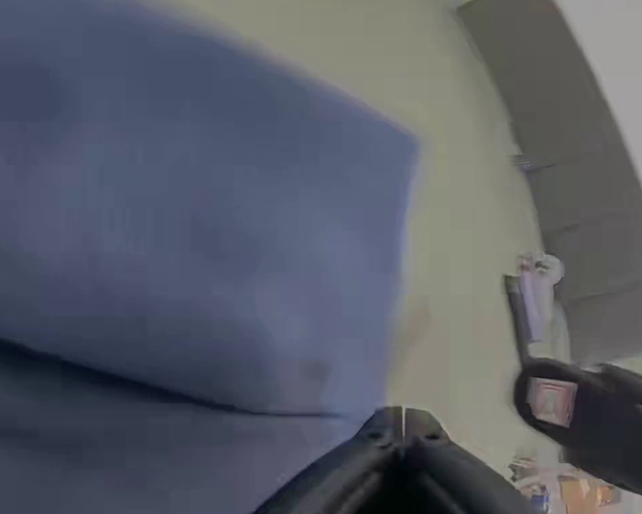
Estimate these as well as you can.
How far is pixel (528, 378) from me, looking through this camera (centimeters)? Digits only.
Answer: 14.7
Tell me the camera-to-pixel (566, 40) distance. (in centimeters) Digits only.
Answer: 75.9
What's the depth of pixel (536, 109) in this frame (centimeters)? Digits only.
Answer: 79.2
